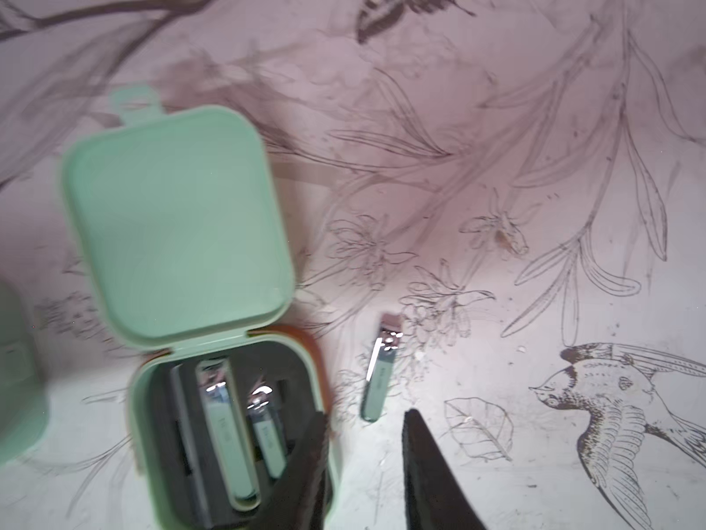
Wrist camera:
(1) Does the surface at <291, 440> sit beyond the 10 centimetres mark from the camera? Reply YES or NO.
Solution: YES
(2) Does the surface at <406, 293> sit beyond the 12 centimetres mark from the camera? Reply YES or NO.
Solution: YES
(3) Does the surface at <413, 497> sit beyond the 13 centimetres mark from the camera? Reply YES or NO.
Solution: NO
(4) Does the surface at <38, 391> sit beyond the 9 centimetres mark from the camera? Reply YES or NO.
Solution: YES
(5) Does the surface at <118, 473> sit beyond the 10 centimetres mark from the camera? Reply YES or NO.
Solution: YES
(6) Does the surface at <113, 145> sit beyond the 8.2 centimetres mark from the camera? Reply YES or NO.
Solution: YES
